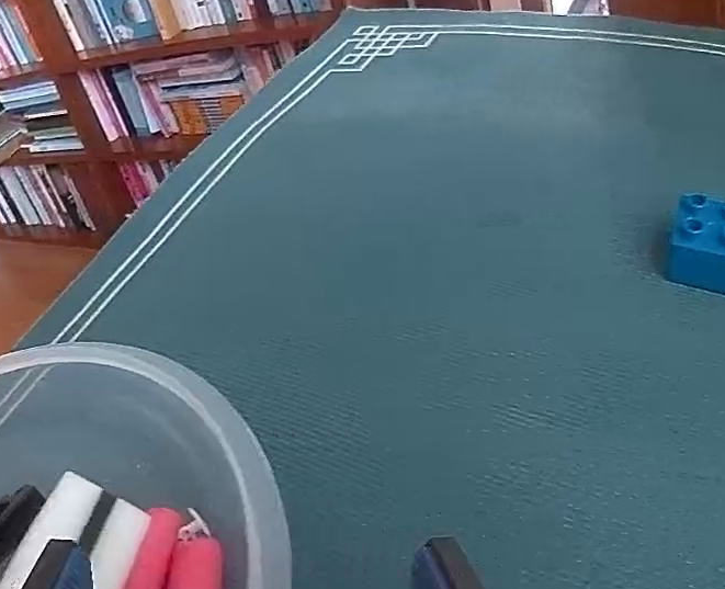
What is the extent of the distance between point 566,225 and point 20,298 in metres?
1.78

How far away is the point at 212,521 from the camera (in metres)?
0.18

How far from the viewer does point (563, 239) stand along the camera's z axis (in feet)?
0.90

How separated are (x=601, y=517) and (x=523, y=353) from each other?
0.225 ft

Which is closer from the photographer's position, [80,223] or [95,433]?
[95,433]

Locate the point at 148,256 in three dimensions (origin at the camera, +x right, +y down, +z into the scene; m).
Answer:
(-0.111, -0.021, 0.340)

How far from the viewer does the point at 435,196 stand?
0.32 meters

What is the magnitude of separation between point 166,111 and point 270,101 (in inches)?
43.51

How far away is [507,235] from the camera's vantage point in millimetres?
283

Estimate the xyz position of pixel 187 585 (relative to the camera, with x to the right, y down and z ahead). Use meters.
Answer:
(-0.046, 0.078, 0.165)

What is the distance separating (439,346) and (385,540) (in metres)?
0.08

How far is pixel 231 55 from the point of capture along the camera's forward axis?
126.4cm

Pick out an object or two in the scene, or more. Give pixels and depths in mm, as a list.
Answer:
- blue brick (713, 241): 226 mm
- mat (532, 143): 334 mm

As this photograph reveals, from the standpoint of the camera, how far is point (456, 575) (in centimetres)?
9.8

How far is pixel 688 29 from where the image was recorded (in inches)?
16.45

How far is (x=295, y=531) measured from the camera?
19.8cm

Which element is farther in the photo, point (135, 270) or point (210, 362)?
point (135, 270)

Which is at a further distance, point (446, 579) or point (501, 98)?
point (501, 98)
